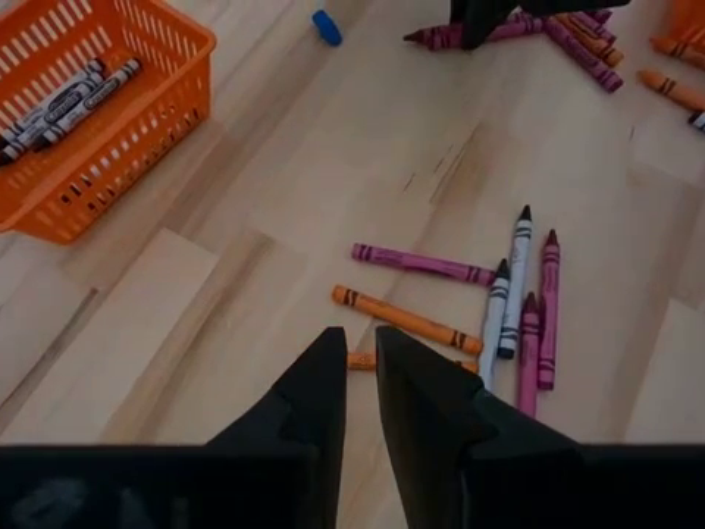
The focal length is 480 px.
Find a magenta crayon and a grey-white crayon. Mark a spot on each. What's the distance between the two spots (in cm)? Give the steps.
Magenta crayon: at (370, 254), depth: about 26.7 cm
Grey-white crayon: at (523, 225), depth: about 27.3 cm
Offset in the image plane: about 9.0 cm
Depth offset = 27.3 - 26.7 = 0.6 cm
Total distance = sqrt(offset in the image plane^2 + depth offset^2) = sqrt(9.0^2 + 0.6^2) = 9.0 cm
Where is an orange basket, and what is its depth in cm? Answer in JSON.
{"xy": [44, 197], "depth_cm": 22.7}
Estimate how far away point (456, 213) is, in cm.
28.2
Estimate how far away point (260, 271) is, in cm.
27.1
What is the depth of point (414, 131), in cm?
30.3
